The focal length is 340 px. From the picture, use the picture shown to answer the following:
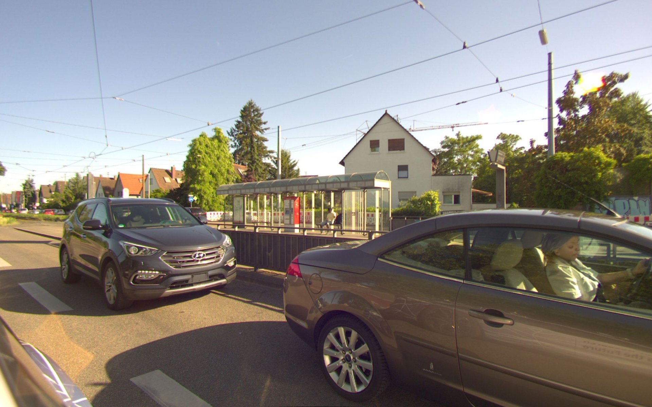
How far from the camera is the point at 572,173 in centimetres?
1851

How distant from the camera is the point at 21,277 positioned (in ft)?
24.0

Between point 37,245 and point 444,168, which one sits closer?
point 37,245

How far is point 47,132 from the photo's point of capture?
17710 millimetres

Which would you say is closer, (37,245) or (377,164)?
(37,245)

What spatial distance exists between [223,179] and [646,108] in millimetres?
51251

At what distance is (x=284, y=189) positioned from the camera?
725 inches

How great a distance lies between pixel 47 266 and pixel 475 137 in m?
54.9

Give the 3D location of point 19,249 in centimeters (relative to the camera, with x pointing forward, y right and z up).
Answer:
(1259, -1122, -170)

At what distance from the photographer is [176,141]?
36816 mm

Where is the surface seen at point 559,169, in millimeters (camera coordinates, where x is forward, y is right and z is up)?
(18981, 13365, 1775)

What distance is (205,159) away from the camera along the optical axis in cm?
4530

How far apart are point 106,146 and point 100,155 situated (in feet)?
12.2

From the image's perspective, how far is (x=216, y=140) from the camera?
4978 centimetres

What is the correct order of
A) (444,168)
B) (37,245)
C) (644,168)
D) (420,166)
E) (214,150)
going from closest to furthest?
(37,245), (644,168), (420,166), (214,150), (444,168)

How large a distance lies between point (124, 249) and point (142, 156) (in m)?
61.1

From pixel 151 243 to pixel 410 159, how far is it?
33388 millimetres

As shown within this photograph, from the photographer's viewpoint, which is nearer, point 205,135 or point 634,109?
point 634,109

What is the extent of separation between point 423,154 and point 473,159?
25.2 metres

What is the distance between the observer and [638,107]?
3692cm

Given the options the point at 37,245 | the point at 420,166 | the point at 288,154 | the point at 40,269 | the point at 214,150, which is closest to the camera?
the point at 40,269

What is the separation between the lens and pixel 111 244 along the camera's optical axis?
16.5 feet

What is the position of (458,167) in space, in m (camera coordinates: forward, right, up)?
(52.33, 21.31, 5.25)
